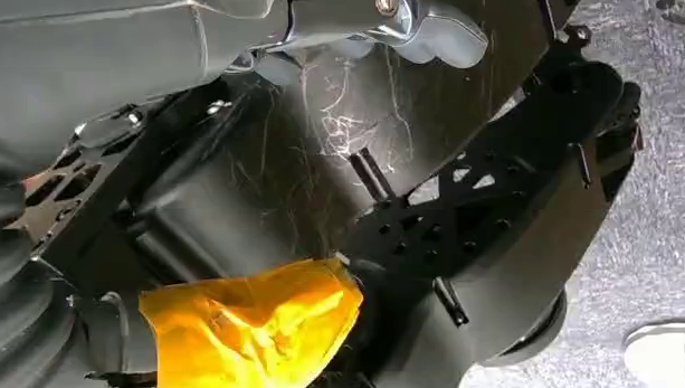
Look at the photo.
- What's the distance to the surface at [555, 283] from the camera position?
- 33.6 centimetres.
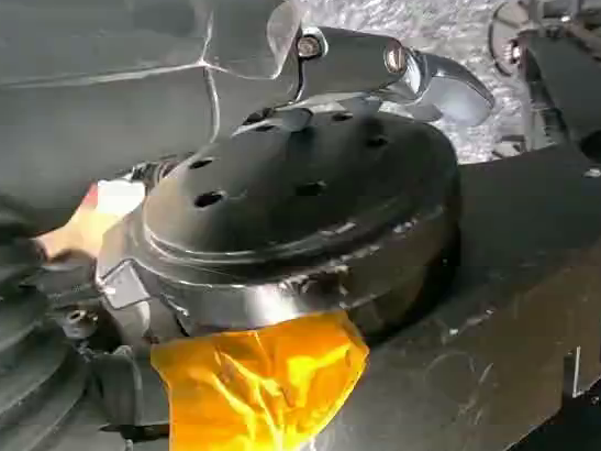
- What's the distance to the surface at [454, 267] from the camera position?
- 16.7 centimetres.
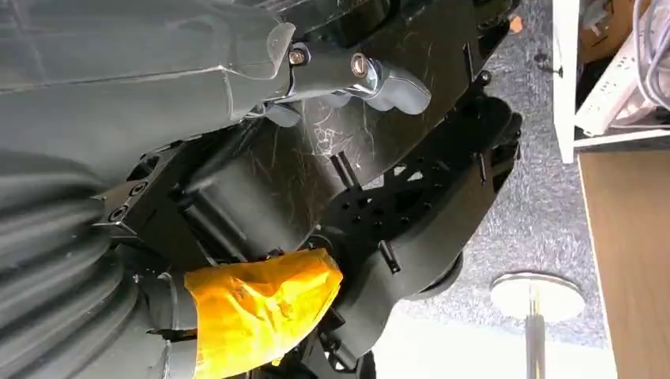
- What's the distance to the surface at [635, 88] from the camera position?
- 49.9 centimetres.
